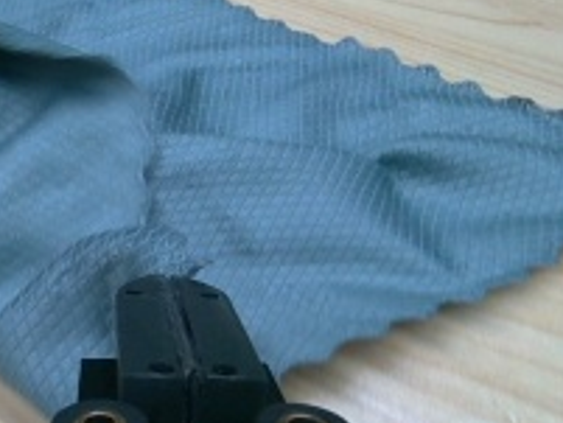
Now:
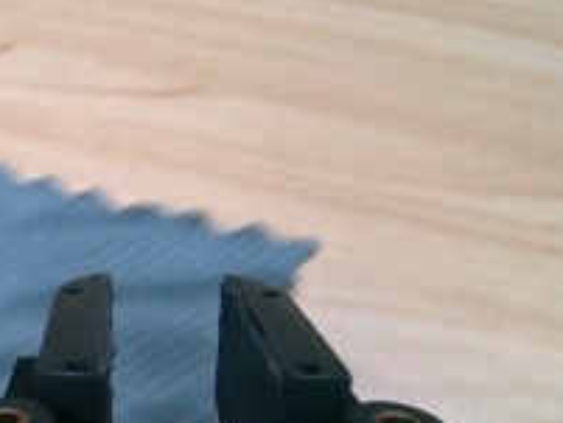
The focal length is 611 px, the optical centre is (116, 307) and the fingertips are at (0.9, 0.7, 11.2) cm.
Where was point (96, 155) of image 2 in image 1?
[448, 59]
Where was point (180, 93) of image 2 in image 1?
[523, 24]
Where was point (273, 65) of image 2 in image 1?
out of view
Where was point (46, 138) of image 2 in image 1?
[406, 40]
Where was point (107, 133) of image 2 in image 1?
[458, 44]
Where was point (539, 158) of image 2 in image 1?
out of view
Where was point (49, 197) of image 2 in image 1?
[435, 79]
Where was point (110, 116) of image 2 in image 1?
[461, 33]
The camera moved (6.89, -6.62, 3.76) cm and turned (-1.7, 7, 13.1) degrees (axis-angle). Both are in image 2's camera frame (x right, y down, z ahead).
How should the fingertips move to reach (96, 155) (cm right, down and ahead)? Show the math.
Match in image 1: (448, 59)
Lens distortion: small
With the camera's turn undone = (448, 59) rotated by (1.7, -7, -13.1) degrees = (298, -7)
Disparity in x = 298 - 96 = 202 px
Pixels from centre = 298 - 116 = 182 px
Depth = (focal length · move right - pixels from centre · move ahead) / disparity = (611 · 6.89 - 182 · 3.76) / 202 = (4209.79 - 684.32) / 202 = 3525.47 / 202 = 17.5 cm
Right of the camera = (x - centre x) · depth / focal length = (96 - 116) · 17.5 / 611 = -0.6 cm
Down from the camera = (y - centre y) · depth / focal length = (155 - 307) · 17.5 / 611 = -4.4 cm
Offset = (right, down, depth) - fingertips = (-0.6, -4.4, 17.5) - (0.9, 0.7, 11.2) = (-1.5, -5.1, 6.3) cm
Would closing now pinch that exact spot? no
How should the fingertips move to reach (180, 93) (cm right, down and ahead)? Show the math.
Match in image 1: (523, 24)
Lens distortion: small
With the camera's turn undone = (523, 24) rotated by (1.7, -7, -13.1) degrees = (358, -53)
Disparity in x = 358 - 180 = 178 px
Pixels from centre = 358 - 116 = 242 px
Depth = (focal length · move right - pixels from centre · move ahead) / disparity = (611 · 6.89 - 242 · 3.76) / 178 = (4209.79 - 909.92) / 178 = 3299.87 / 178 = 18.5 cm
Right of the camera = (x - centre x) · depth / focal length = (180 - 116) · 18.5 / 611 = 1.9 cm
Down from the camera = (y - centre y) · depth / focal length = (93 - 307) · 18.5 / 611 = -6.5 cm
Offset = (right, down, depth) - fingertips = (1.9, -6.5, 18.5) - (0.9, 0.7, 11.2) = (1.0, -7.2, 7.3) cm
Would closing now pinch that exact spot? no
